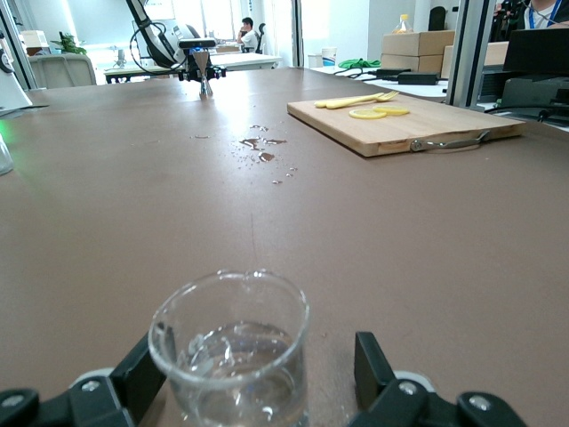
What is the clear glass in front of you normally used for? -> It is normally used for holding drinks.
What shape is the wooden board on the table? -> Rectangular
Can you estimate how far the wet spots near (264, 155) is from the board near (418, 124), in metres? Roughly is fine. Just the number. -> 0.22
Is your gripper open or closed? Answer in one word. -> Open
